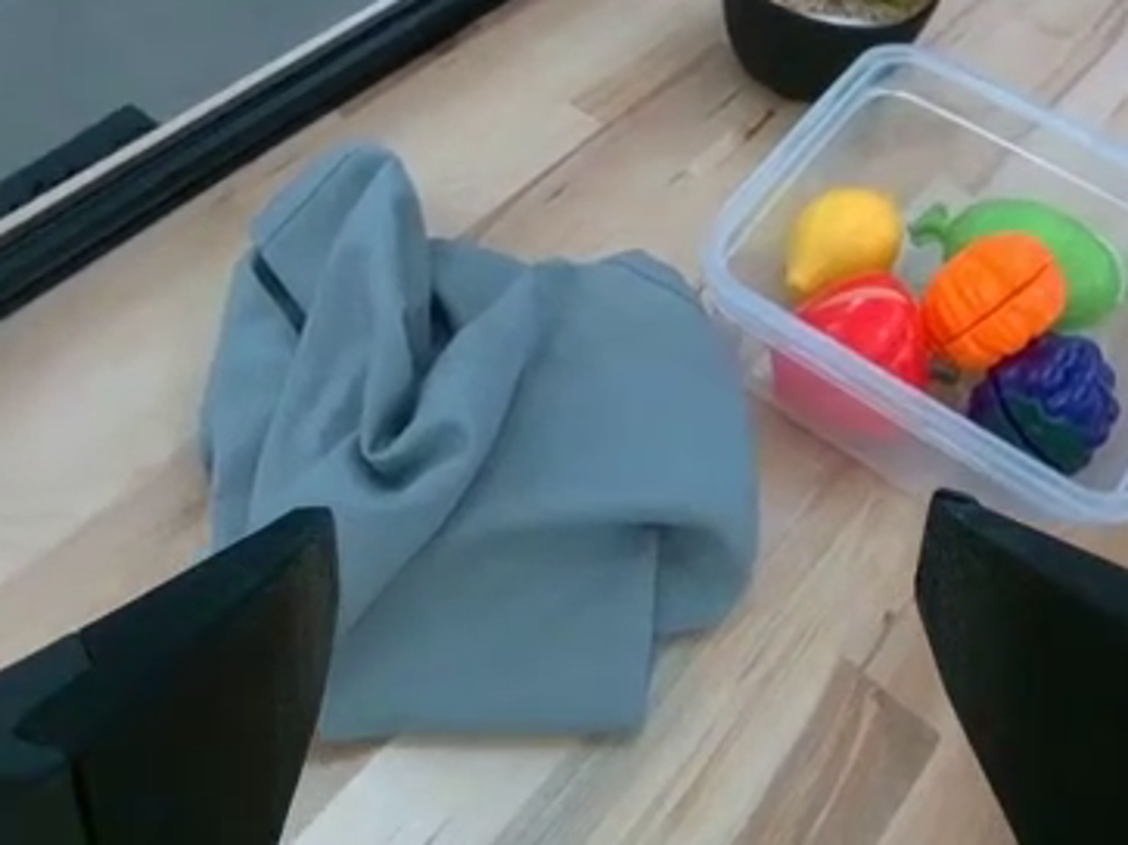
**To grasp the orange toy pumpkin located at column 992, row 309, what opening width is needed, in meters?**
approx. 0.039 m

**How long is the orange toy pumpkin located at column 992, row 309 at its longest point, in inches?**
approx. 2.1 in

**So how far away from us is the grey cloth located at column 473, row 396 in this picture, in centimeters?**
approx. 30.5 cm

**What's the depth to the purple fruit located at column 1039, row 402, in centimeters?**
approx. 35.1 cm

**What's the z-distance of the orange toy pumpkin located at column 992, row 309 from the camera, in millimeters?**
approx. 359 mm

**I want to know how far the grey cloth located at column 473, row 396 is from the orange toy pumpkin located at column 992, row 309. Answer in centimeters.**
approx. 19.3 cm

